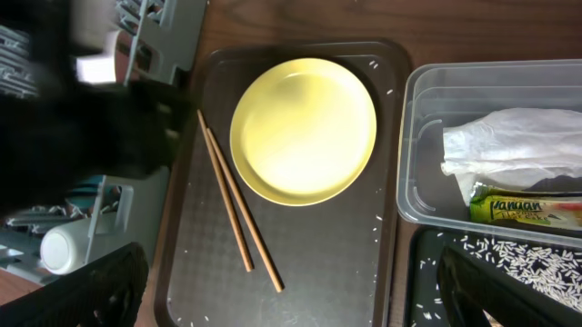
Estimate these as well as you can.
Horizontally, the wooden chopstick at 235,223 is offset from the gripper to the left.
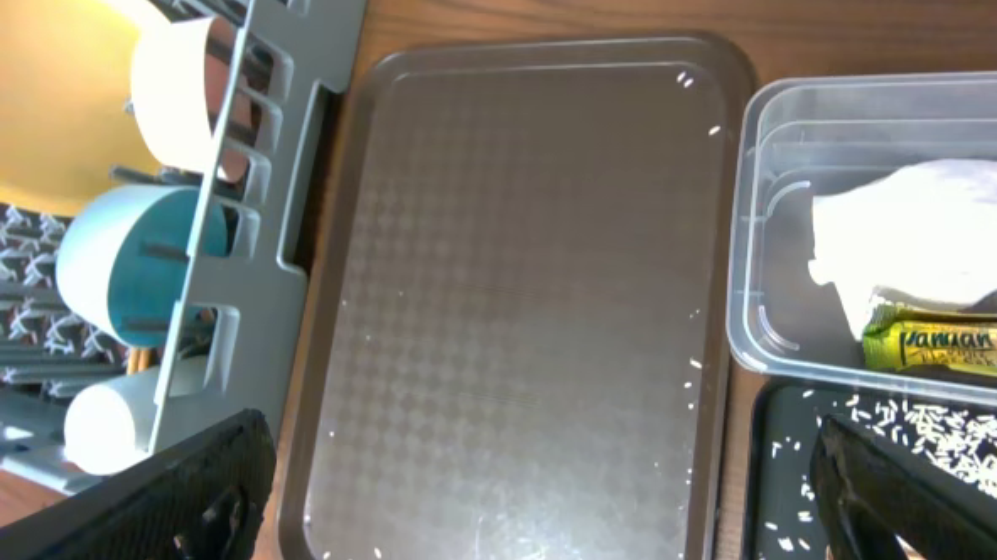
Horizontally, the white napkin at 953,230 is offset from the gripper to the right.
